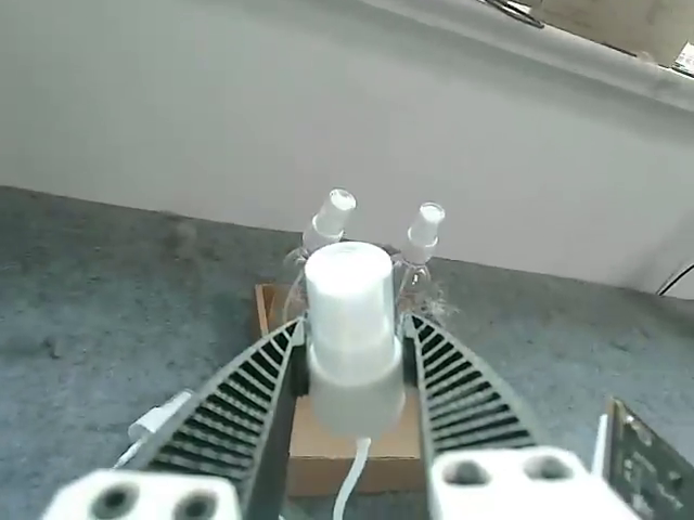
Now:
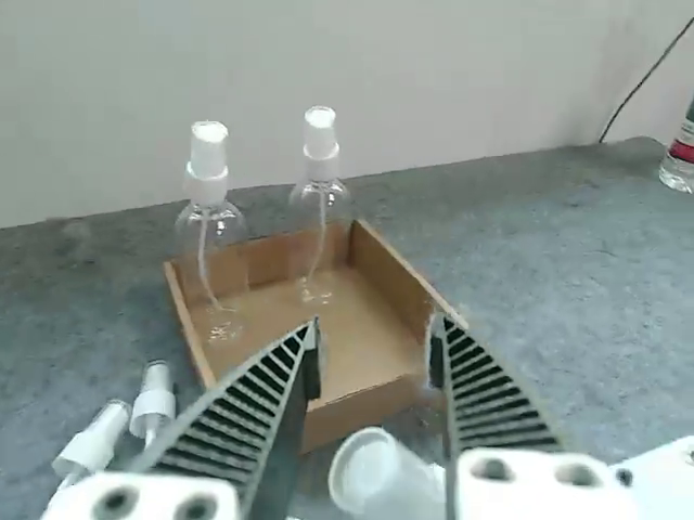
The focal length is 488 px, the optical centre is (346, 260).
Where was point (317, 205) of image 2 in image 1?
[401, 279]
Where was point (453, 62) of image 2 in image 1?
[547, 185]
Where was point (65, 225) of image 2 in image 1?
[178, 223]
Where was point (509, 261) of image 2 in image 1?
[549, 381]
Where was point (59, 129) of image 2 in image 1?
[202, 143]
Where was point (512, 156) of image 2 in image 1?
[574, 281]
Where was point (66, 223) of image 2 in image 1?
[179, 221]
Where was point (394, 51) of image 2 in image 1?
[498, 162]
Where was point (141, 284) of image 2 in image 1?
[226, 293]
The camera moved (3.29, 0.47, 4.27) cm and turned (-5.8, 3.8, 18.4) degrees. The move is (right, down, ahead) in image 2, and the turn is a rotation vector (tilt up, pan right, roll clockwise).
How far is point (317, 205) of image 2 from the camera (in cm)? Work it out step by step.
In image 1: (401, 279)
Lens distortion: small
Without the rotation = (401, 279) rotated by (5.8, -3.8, -18.4) degrees = (364, 217)
Parallax in x = 364 - 317 = 47 px
Pixels from centre = 364 - 346 = 18 px
Depth = (focal length · move right - pixels from centre · move ahead) / parallax = (488 · 3.29 - 18 · 4.27) / 47 = (1605.52 - 76.86) / 47 = 1528.66 / 47 = 32.5 cm
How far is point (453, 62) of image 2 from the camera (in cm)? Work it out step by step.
In image 1: (547, 185)
Lens distortion: small
Without the rotation = (547, 185) rotated by (5.8, -3.8, -18.4) degrees = (474, 81)
Parallax in x = 474 - 453 = 21 px
Pixels from centre = 474 - 346 = 128 px
Depth = (focal length · move right - pixels from centre · move ahead) / parallax = (488 · 3.29 - 128 · 4.27) / 21 = (1605.52 - 546.56) / 21 = 1058.96 / 21 = 50.4 cm
